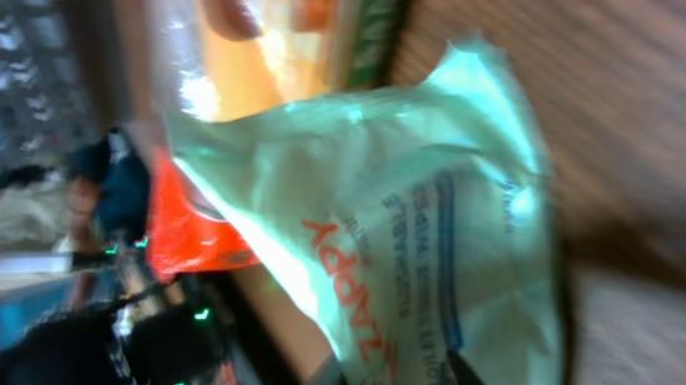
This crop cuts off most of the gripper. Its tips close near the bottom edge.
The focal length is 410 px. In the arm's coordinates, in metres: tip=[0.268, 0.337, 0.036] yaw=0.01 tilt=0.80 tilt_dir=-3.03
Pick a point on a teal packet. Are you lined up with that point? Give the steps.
Teal packet: pixel (376, 186)
Going straight down, the gripper lands at: (504, 287)
Error right in the image ~ -0.010 m
Error up in the image ~ 0.043 m
Image right, in the arm's axes = (cos(yaw), sin(yaw)) = (cos(0.01), sin(0.01)) = (1.000, 0.010)
Image up, in the arm's axes = (-sin(yaw), cos(yaw)) = (-0.010, 1.000)
Move = error right * image right + error up * image up = -0.010 * (1.000, 0.010) + 0.043 * (-0.010, 1.000) = (-0.010, 0.043) m
New position = tip + move = (0.268, 0.337) + (-0.010, 0.043) = (0.258, 0.380) m
Distance to move = sqrt((-0.010)**2 + 0.043**2) = 0.044 m
Lined up (within 0.02 m)? 0.044 >= 0.02, so no
